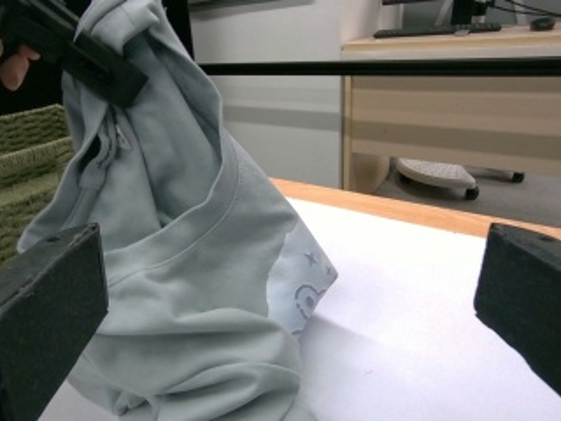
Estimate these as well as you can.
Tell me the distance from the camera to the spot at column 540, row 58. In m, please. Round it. About 0.88 m from the camera.
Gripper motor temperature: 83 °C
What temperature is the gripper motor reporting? The gripper motor is reporting 83 °C.
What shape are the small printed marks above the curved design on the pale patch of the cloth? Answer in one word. Stars
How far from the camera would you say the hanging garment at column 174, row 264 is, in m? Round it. Roughly 0.21 m from the viewpoint.
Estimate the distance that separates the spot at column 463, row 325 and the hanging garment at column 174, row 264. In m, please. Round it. They're about 0.22 m apart.
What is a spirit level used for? A spirit level is used to check whether a surface is perfectly horizontal or vertical.
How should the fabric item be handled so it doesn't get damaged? Grip it firmly but gently and lift it slowly so the cloth doesn't snag or stretch.
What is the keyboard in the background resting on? The keyboard is resting on a wooden desk.
